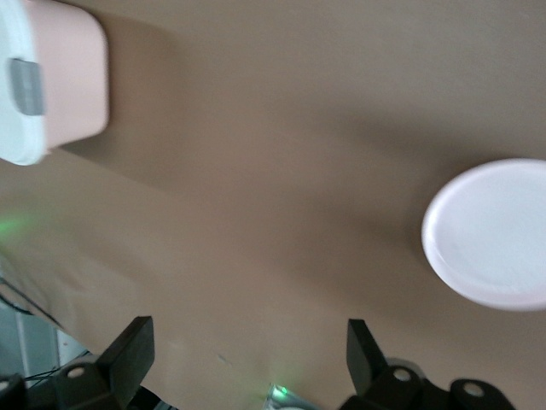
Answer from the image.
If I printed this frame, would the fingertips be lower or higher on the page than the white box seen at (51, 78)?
Lower
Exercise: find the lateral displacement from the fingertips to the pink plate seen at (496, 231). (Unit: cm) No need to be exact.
Right by 28 cm
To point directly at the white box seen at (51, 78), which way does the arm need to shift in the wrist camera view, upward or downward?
Up
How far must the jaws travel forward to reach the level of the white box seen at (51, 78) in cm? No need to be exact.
29 cm
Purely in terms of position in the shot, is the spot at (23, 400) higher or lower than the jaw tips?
Lower
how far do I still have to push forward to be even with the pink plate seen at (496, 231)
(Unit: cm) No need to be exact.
23 cm
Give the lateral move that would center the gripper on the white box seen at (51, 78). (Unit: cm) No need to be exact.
Left by 28 cm
